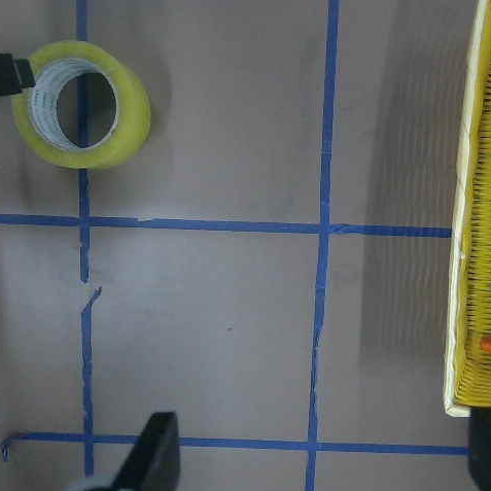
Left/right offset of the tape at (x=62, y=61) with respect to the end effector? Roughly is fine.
Left by 211 millimetres.

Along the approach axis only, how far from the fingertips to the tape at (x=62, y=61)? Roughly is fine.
280 millimetres.

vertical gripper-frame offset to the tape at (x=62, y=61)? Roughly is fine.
Up by 195 millimetres.

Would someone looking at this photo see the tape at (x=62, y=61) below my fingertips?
No.

